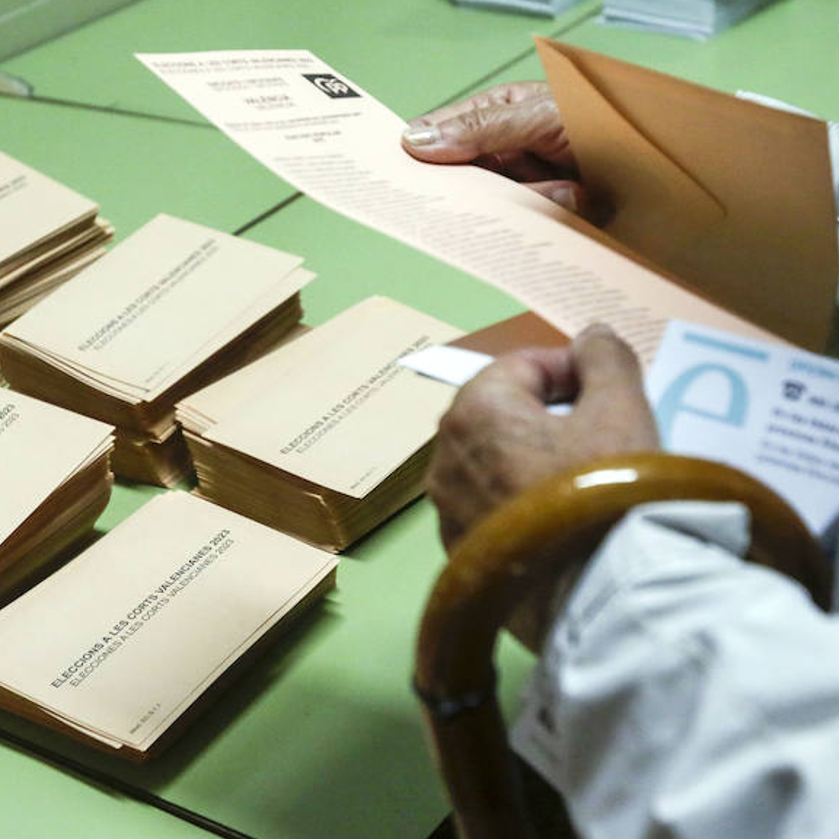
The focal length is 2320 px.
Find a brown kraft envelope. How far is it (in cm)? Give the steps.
Location: (707, 185)
Edge pixels: (538, 38), (830, 297)
Apparent size = √((830 - 538)² + (297 - 38)²) = 390 px
Physical size ≈ 13.6 cm
Depth = focal length · physical size / apparent size = 2320 · 13.6 / 390 = 80.9 cm
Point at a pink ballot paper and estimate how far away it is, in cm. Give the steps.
Location: (427, 195)
Edge pixels: (139, 58), (756, 334)
Apparent size = √((756 - 139)² + (334 - 58)²) = 676 px
Physical size ≈ 24.5 cm
Depth = focal length · physical size / apparent size = 2320 · 24.5 / 676 = 84.1 cm
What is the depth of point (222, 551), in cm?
98.3
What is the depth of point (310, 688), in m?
0.944
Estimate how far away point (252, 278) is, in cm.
112.2
